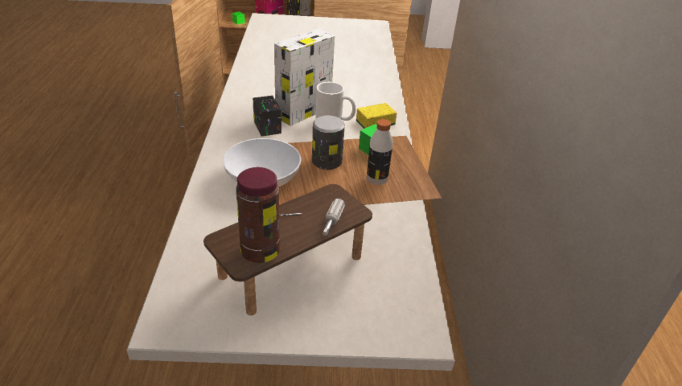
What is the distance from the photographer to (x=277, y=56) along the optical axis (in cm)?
136.1

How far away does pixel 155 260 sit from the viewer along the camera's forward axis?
2066mm

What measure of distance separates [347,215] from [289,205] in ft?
0.362

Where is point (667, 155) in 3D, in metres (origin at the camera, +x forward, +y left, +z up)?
(0.787, -0.470, 0.054)

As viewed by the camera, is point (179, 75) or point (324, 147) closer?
point (324, 147)

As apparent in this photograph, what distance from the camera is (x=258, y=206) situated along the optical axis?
0.817m

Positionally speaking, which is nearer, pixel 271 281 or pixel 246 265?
pixel 246 265

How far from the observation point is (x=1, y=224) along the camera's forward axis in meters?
2.176

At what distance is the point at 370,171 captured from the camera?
1248mm

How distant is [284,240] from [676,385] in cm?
153.2

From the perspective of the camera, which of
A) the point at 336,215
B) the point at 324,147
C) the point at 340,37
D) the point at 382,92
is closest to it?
the point at 336,215

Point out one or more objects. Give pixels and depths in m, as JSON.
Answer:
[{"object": "jar", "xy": [258, 214], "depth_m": 0.826}, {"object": "bottle", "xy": [380, 153], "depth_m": 1.208}, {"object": "mug", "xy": [332, 100], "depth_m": 1.389}, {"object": "screwdriver", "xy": [333, 215], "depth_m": 0.970}]

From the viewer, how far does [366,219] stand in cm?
100.0

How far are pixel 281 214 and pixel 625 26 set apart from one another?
66.9 centimetres

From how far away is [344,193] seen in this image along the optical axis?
105.9 cm

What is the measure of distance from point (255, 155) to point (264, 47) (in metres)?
0.690

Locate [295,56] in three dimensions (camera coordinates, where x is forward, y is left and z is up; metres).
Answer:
(1.340, 0.112, 0.335)

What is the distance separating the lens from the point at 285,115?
1.442 meters
